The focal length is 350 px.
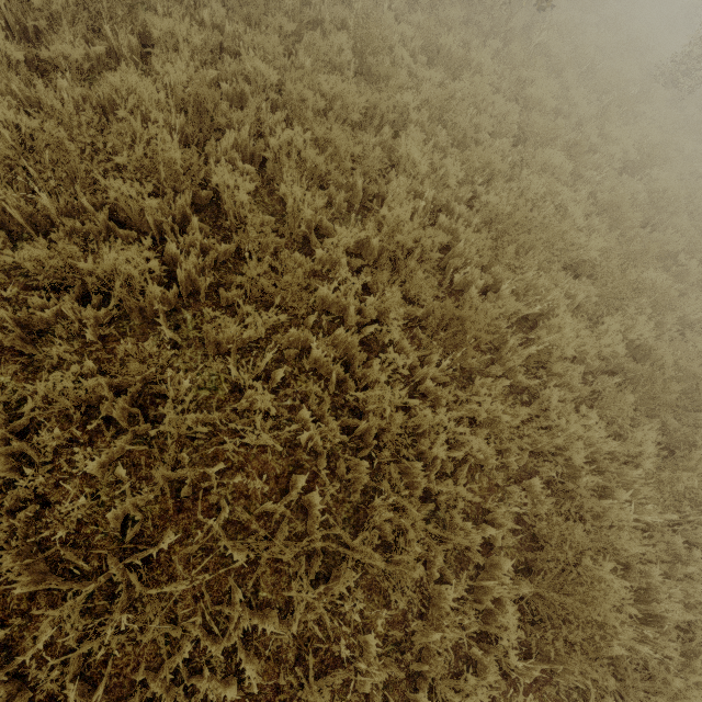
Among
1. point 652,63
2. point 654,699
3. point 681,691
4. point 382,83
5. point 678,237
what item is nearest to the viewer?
point 654,699

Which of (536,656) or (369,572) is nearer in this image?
(369,572)

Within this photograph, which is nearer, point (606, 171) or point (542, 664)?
point (542, 664)

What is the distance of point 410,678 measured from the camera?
8.68ft

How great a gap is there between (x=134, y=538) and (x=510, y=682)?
3166 millimetres

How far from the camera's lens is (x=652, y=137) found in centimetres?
814

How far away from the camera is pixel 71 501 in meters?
2.43

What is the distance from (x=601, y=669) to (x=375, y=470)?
2.40m

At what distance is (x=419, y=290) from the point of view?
4031mm

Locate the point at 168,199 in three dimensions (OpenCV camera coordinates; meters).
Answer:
(-1.74, -1.45, 3.34)

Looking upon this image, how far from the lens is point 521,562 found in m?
3.32

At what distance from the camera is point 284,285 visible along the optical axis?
3.50 meters

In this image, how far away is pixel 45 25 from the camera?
382 centimetres

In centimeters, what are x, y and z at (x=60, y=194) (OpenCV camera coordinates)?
(-254, -137, 307)

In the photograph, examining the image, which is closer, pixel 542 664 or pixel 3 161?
pixel 542 664

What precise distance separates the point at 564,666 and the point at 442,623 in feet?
3.47

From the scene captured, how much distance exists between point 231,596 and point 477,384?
108 inches

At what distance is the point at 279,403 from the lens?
126 inches

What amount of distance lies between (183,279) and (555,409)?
13.3 ft

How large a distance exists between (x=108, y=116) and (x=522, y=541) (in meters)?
6.14

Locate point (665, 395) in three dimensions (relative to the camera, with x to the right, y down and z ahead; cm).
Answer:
(388, 55, 433)

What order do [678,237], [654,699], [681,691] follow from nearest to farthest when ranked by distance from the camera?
[654,699] → [681,691] → [678,237]

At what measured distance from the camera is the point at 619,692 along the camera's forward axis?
311cm
